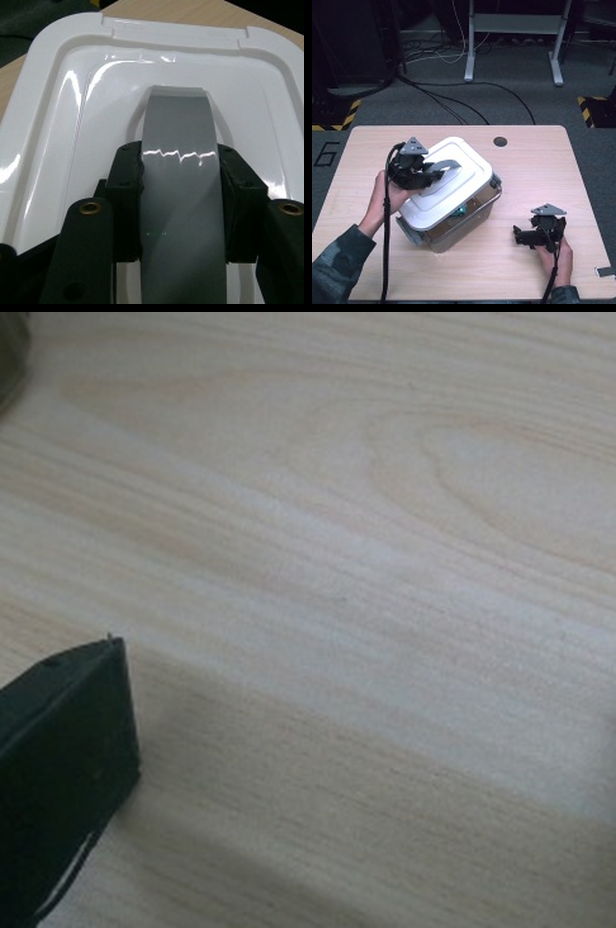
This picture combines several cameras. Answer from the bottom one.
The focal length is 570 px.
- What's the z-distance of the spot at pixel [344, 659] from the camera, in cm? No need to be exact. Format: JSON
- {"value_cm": 10}
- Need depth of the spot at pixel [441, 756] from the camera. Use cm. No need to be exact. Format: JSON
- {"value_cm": 9}
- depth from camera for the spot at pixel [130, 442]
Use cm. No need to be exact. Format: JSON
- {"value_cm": 13}
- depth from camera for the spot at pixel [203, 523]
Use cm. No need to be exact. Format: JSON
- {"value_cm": 12}
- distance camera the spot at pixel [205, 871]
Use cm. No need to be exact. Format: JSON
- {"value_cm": 9}
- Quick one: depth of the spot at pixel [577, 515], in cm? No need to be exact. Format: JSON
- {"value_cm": 11}
